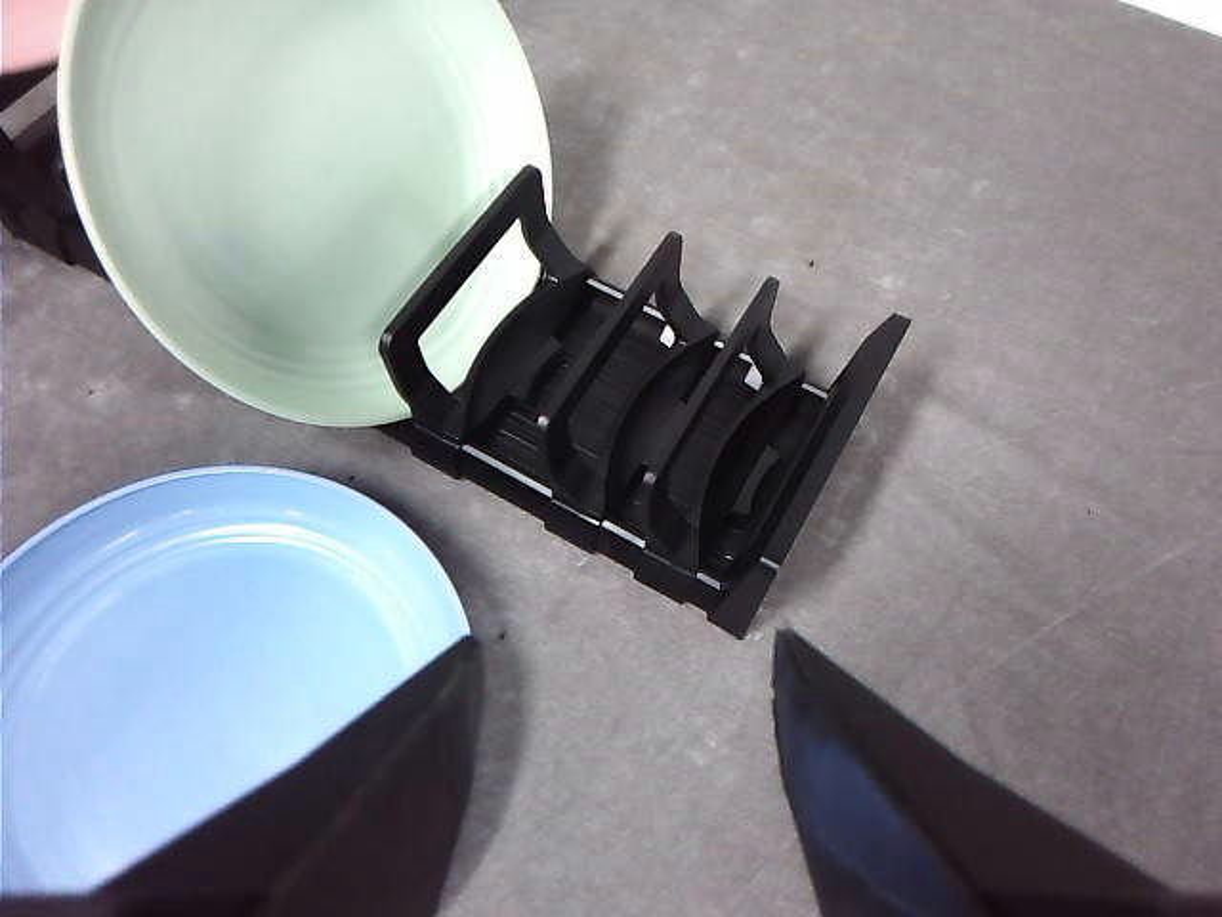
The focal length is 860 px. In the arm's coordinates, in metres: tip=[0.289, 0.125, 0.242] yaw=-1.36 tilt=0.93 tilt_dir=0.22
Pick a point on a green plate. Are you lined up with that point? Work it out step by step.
Green plate: pixel (289, 191)
Going straight down, the gripper lands at: (632, 860)
Gap right in the image ~ -0.132 m
Gap up in the image ~ 0.220 m
Image right, in the arm's axes = (cos(yaw), sin(yaw)) = (cos(-1.36), sin(-1.36)) = (0.209, -0.978)
Image up, in the arm's axes = (-sin(yaw), cos(yaw)) = (0.978, 0.209)
Move = gap right * image right + gap up * image up = -0.132 * (0.209, -0.978) + 0.220 * (0.978, 0.209) = (0.188, 0.175) m
Goal = tip + move = (0.289, 0.125) + (0.188, 0.175) = (0.477, 0.300) m
Length of the move = sqrt(0.188**2 + 0.175**2) = 0.257 m
Lined up (within 0.02 m)? 0.257 >= 0.02, so no
